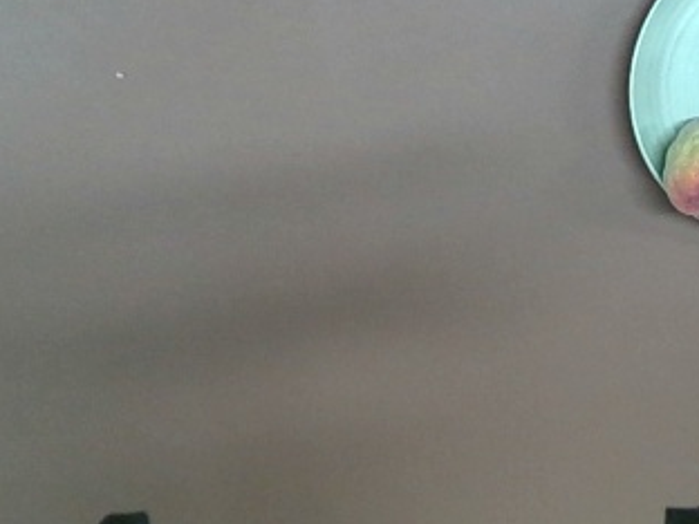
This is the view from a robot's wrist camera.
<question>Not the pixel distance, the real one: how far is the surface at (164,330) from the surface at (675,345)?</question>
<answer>0.402 metres.</answer>
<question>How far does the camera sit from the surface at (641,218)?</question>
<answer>0.626 metres.</answer>
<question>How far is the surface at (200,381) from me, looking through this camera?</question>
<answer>0.727 metres.</answer>
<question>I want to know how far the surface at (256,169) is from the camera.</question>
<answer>0.666 metres.</answer>
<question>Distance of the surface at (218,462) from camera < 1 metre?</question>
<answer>Yes.</answer>
